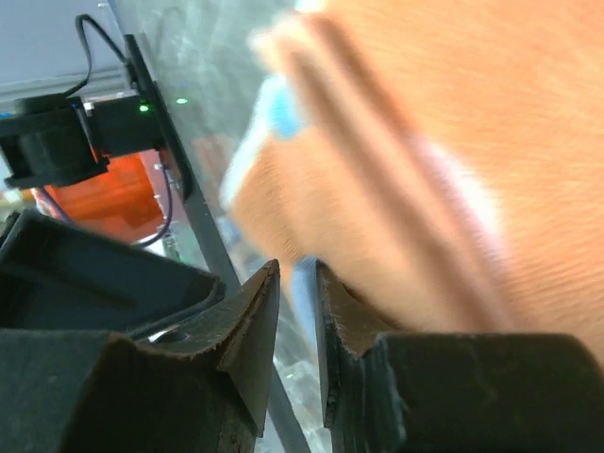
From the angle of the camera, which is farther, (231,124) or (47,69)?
(47,69)

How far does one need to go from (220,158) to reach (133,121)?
197 millimetres

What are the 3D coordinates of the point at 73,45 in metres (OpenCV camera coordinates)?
(-0.397, -0.300, 0.616)

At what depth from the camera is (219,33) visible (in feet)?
0.609

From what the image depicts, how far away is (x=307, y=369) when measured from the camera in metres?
0.244

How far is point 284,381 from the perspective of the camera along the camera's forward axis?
318mm

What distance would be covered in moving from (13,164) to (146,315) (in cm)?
30.2

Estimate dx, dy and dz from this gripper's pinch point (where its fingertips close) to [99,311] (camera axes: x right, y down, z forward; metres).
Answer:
(-0.081, 0.018, 0.002)

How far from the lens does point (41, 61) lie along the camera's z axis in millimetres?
611

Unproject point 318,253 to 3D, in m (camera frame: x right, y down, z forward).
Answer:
(0.003, 0.011, 0.136)

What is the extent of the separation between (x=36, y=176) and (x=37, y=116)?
0.188 feet

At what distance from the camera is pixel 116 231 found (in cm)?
116.7

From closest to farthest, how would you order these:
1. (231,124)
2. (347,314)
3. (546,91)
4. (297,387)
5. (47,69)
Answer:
(546,91) < (347,314) < (231,124) < (297,387) < (47,69)

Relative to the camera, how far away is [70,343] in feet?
0.110

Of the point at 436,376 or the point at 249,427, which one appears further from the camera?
the point at 249,427

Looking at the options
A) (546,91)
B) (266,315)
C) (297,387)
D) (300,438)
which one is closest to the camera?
(546,91)

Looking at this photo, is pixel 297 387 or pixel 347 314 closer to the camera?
pixel 347 314

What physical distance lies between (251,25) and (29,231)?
0.397 feet

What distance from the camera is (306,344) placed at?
0.746 ft

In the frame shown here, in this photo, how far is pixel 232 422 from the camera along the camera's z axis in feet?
0.260

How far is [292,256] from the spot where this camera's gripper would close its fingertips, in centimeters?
0.6

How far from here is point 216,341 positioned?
0.072 meters

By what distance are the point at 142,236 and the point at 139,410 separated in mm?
1302

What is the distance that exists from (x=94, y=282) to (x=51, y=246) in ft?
0.075

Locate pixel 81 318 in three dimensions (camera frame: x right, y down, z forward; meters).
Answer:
(-0.093, 0.038, 0.150)

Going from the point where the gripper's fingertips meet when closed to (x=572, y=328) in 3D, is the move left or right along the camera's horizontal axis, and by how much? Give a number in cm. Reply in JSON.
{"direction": "right", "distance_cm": 5.4}

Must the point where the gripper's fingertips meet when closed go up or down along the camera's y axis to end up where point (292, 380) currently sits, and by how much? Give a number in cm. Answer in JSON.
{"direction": "down", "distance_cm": 10.5}
